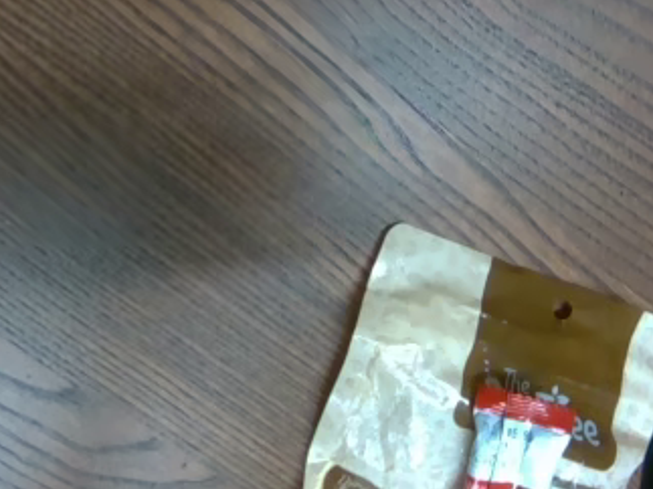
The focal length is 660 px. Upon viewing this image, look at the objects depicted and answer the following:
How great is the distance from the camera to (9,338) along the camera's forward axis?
24.1cm

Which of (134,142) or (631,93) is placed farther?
(631,93)

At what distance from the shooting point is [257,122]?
229 mm

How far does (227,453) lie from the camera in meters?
0.267

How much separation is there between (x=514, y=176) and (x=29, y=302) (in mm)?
186

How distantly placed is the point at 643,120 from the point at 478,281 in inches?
3.36

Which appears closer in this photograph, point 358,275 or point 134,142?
point 134,142

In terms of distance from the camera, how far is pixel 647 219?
261 millimetres

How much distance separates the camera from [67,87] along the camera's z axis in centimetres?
21.7

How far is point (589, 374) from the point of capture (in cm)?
26.4

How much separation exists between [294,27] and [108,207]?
9.1 centimetres

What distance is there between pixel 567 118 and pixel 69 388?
214mm

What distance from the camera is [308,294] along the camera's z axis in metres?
0.251

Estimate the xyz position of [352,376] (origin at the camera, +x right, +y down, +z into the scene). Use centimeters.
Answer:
(1.0, 5.0, 25.2)

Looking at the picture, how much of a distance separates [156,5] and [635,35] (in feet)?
0.555

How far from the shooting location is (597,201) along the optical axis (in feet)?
0.840

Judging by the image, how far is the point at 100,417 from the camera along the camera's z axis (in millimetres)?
255

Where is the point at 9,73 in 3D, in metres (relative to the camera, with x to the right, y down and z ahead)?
(-0.107, -0.058, 0.213)

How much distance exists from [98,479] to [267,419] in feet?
0.242

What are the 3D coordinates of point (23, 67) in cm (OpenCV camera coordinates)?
(-10.2, -6.0, 21.3)

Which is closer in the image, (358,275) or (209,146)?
(209,146)
